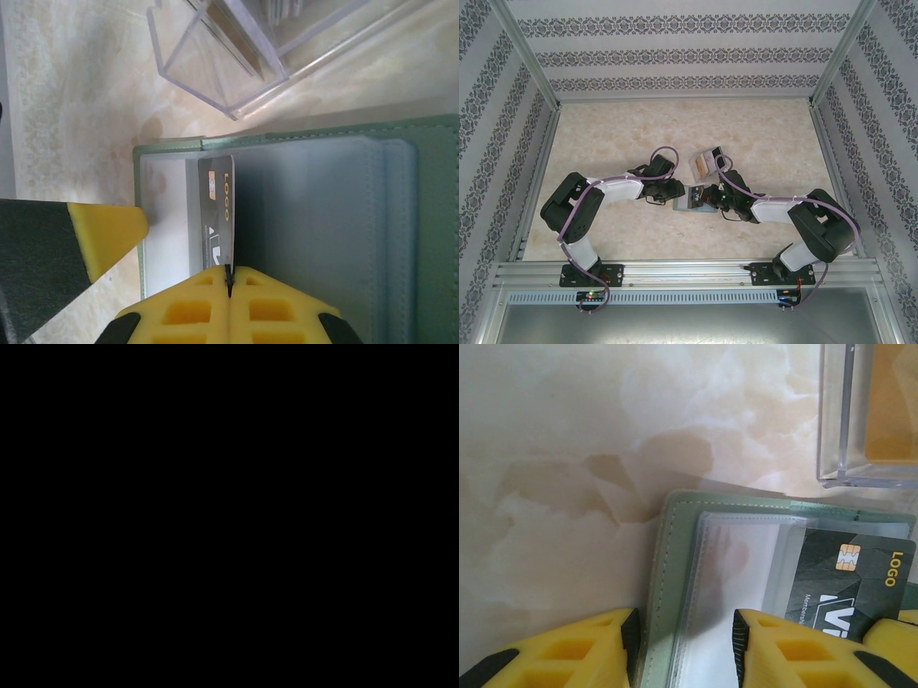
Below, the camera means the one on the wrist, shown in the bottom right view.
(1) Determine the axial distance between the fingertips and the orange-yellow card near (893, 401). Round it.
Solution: ~5 centimeters
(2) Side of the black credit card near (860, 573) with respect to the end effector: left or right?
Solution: right
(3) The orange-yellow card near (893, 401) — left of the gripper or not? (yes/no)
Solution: no
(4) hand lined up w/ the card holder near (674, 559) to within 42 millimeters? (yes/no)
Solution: yes
